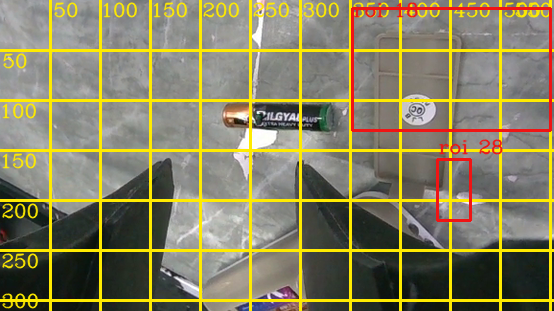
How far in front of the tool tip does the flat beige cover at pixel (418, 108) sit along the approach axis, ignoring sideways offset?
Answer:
6mm
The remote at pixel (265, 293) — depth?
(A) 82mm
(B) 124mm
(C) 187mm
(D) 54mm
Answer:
C
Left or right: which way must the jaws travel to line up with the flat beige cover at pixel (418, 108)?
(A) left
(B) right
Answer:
B
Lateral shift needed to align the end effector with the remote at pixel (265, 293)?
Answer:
right: 14mm
